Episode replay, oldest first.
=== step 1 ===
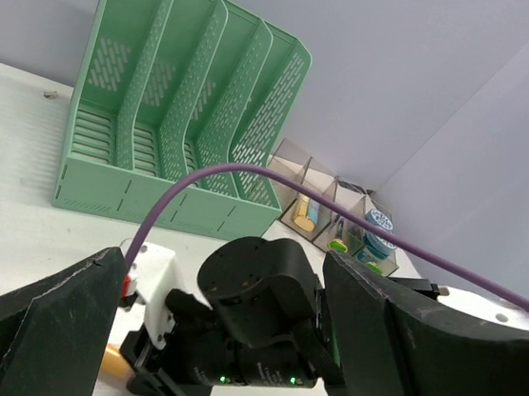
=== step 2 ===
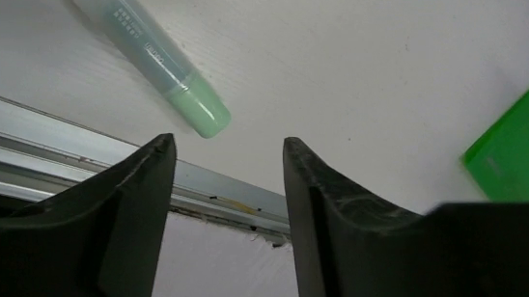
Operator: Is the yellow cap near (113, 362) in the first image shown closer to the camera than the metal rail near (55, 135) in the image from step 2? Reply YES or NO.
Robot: NO
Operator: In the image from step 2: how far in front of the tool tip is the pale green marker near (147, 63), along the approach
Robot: 5.9cm
